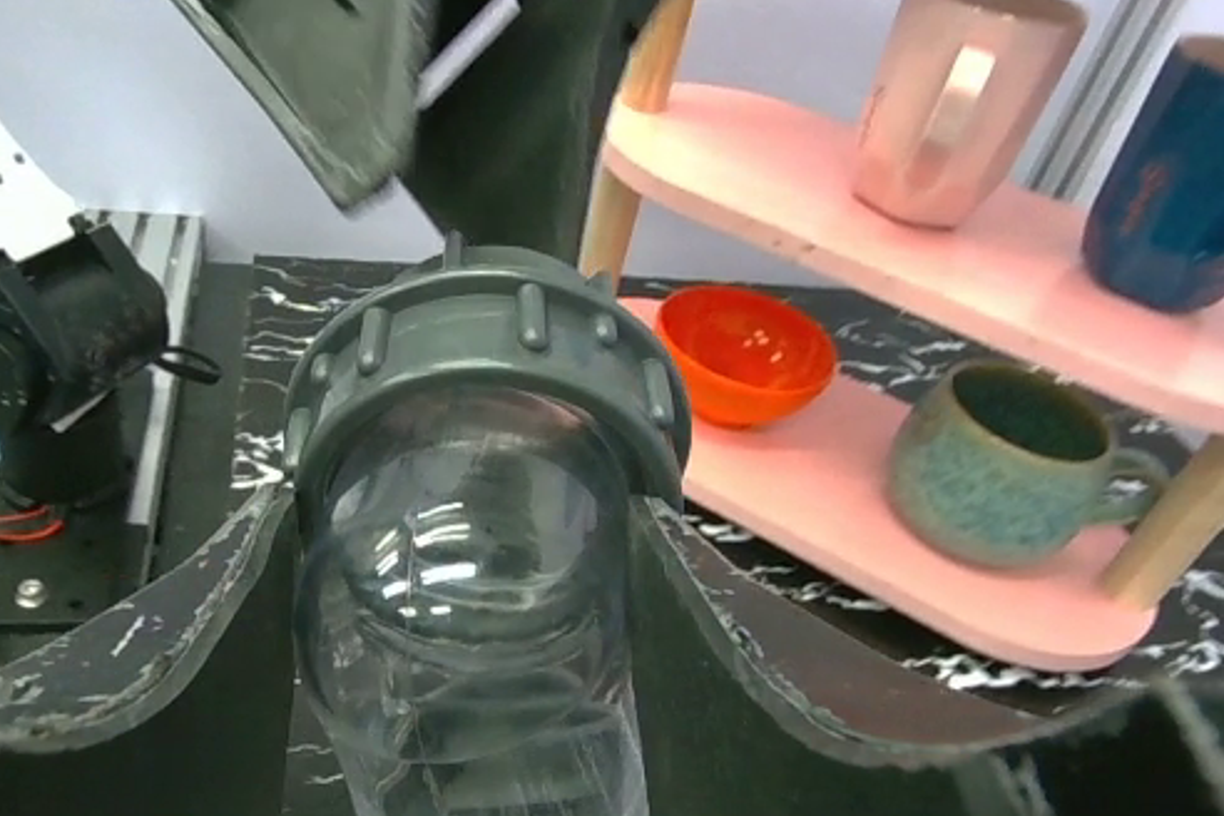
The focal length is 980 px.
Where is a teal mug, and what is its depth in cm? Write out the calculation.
Pixel: (1006, 463)
Edges: (924, 401), (1077, 532)
Apparent size = √((1077 - 924)² + (532 - 401)²) = 201 px
Actual size ≈ 10.3 cm
Depth = focal length · actual size / apparent size = 980 · 10.3 / 201 = 50.2 cm
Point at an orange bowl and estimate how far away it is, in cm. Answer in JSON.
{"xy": [752, 357], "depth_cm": 62.3}
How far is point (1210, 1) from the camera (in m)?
0.72
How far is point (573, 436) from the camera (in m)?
0.14
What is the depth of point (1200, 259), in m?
0.44
